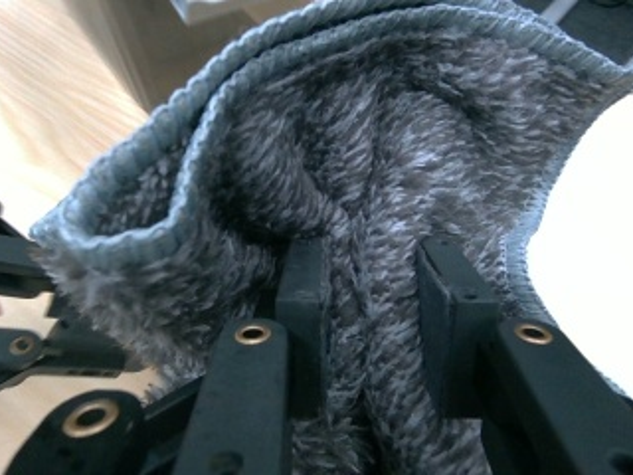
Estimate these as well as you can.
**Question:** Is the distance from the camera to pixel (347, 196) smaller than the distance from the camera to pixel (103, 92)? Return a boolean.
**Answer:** True

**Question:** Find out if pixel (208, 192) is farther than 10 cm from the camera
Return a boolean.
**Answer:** False

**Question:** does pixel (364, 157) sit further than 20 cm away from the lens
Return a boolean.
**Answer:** False

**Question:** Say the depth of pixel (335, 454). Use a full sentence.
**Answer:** The camera is separated from pixel (335, 454) by 9.1 cm.

